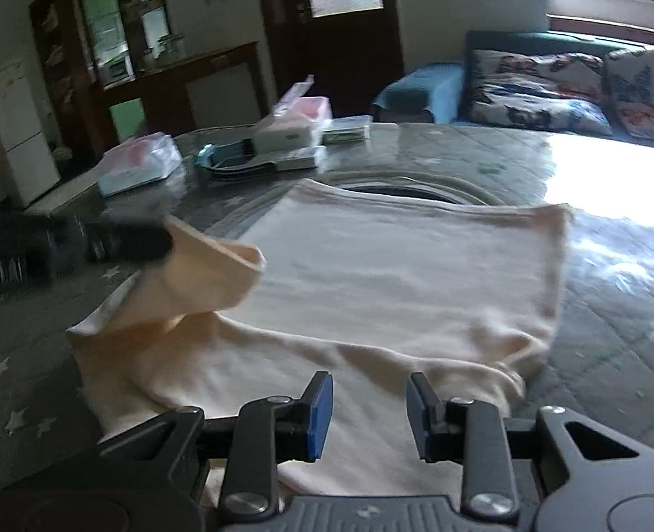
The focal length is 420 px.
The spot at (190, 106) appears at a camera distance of 243.6 cm.
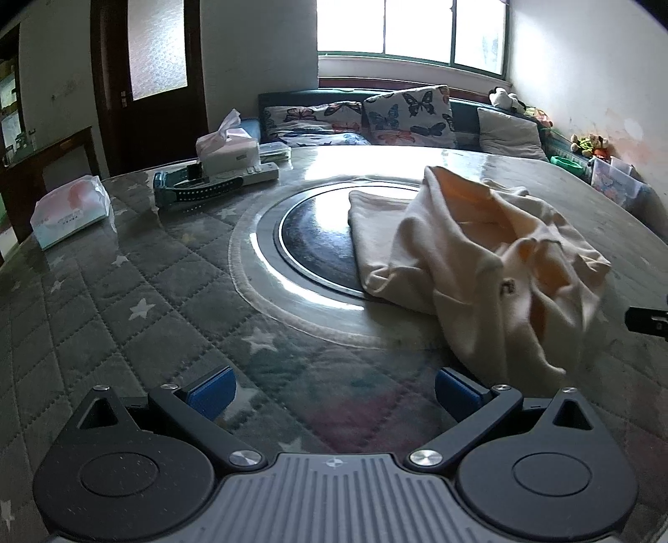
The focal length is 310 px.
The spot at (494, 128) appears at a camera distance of 182.0 cm.
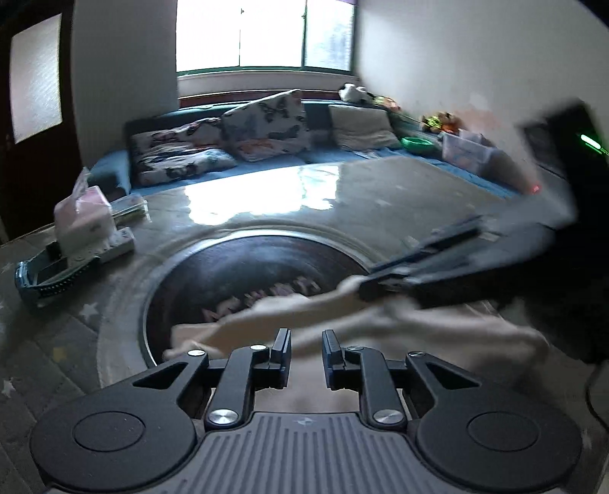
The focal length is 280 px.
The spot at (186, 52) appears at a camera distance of 184.2 cm.
